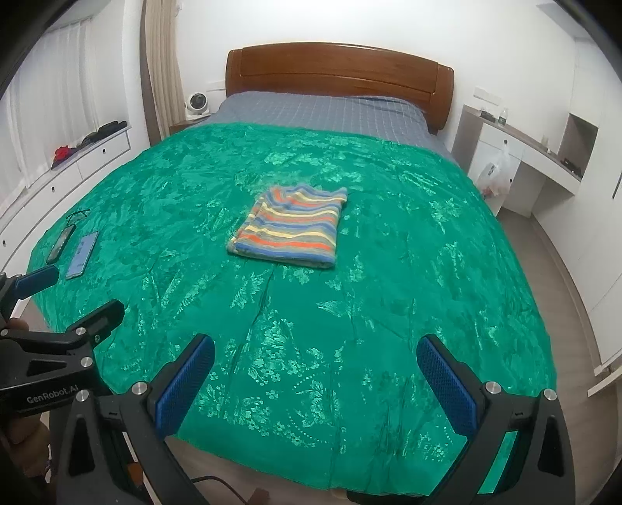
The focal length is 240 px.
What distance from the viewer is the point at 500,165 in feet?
3.675

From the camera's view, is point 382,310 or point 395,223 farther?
point 395,223

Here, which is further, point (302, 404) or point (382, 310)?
point (382, 310)

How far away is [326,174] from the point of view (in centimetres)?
64.8

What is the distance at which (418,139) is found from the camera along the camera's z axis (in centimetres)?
105.8

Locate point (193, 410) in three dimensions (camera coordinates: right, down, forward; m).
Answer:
(-0.152, 0.182, 0.233)

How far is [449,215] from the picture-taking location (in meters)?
0.540

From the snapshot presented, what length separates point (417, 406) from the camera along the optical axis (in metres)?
0.249

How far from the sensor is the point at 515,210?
169.8 cm

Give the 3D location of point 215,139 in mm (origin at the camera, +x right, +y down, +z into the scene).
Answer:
(-433, -547, 881)

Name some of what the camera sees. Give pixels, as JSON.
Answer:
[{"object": "desk", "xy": [537, 155]}]

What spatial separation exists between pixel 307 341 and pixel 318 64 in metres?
1.839

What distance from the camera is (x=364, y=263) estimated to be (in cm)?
41.1

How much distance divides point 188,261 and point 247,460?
33.1 cm

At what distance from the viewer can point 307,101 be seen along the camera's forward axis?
1298 mm

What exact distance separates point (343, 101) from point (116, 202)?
1.413 metres

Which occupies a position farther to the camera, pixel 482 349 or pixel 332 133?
pixel 332 133

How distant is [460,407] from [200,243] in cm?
45.6
